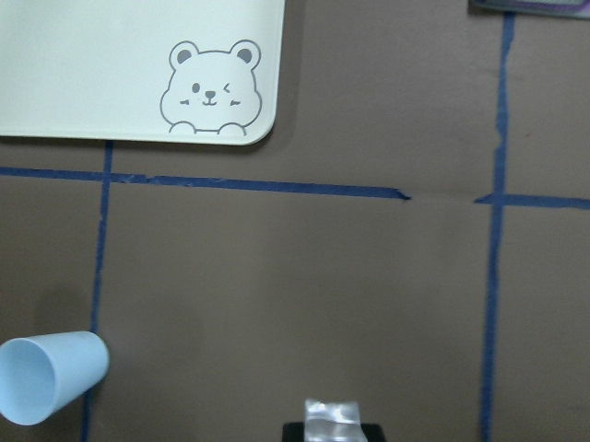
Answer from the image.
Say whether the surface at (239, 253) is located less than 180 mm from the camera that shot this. no
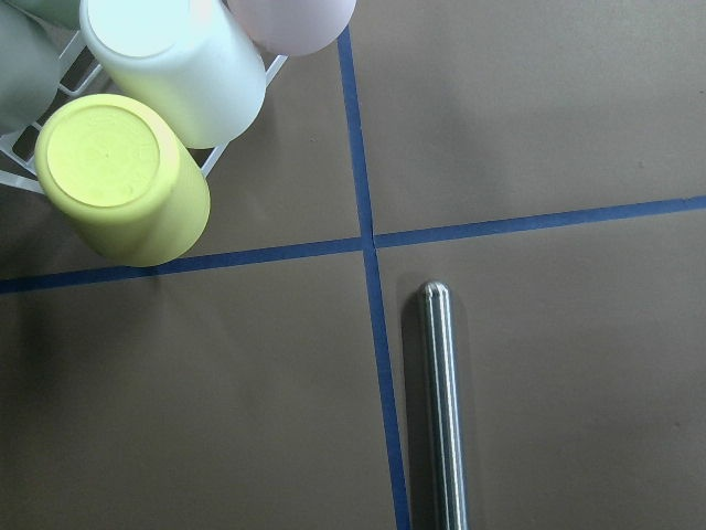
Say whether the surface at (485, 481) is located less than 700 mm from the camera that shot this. yes
